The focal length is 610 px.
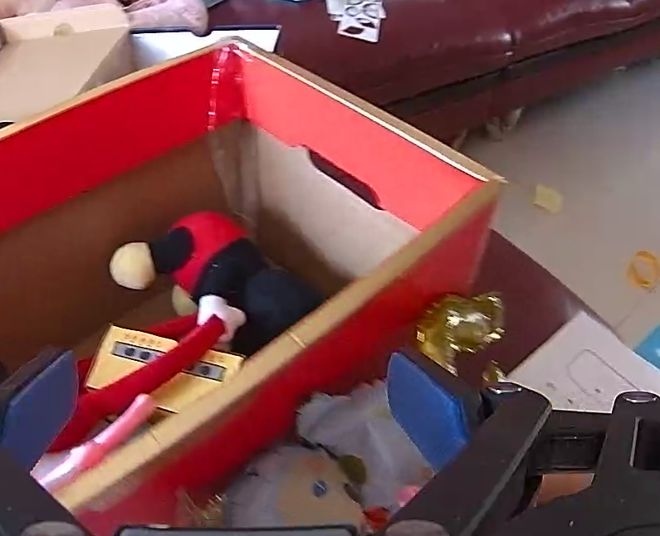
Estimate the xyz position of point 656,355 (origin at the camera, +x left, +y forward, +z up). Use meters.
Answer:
(-0.311, 0.525, -0.087)

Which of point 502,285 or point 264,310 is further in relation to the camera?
point 502,285

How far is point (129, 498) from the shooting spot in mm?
237

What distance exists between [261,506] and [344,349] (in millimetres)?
90

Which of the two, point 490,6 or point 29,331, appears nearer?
point 29,331

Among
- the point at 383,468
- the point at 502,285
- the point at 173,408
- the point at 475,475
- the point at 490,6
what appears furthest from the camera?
the point at 490,6

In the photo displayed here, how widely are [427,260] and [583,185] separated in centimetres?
141.9

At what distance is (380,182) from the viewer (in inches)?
16.64

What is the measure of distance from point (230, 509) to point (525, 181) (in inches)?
57.00

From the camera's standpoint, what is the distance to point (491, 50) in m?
1.391

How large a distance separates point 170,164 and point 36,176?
113mm

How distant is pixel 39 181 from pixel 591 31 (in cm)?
171.7

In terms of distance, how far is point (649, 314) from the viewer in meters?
1.250

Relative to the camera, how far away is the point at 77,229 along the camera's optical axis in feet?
1.446

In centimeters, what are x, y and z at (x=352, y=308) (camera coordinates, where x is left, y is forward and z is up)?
(-1.1, 29.0, -1.9)

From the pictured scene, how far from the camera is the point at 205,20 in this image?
3.793 ft

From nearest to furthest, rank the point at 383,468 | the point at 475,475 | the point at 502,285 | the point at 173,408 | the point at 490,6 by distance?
the point at 475,475, the point at 383,468, the point at 173,408, the point at 502,285, the point at 490,6

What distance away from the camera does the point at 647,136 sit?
1.808m

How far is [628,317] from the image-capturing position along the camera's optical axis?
1.244 metres

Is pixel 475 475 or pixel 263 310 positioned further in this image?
pixel 263 310

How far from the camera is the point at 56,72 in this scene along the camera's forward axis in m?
0.695

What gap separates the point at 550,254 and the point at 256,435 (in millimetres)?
1211

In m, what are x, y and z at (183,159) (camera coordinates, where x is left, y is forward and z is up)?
(0.117, 0.480, 0.086)
